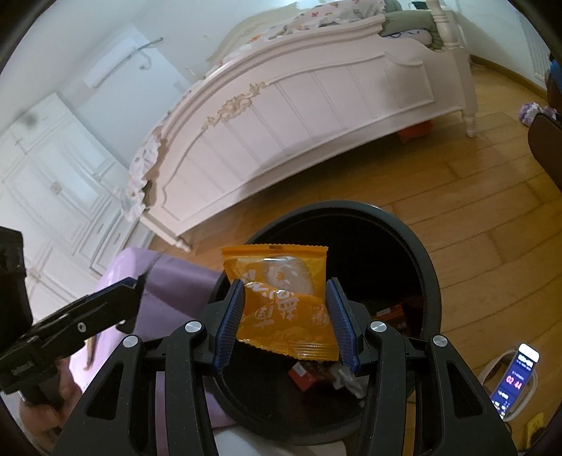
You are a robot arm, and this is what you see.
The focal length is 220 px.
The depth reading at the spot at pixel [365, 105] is 687 millimeters.
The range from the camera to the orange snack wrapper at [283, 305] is 117 millimeters.
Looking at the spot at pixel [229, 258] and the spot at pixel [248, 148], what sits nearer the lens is the spot at pixel [229, 258].
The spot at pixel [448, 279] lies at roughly 475 millimeters from the camera.
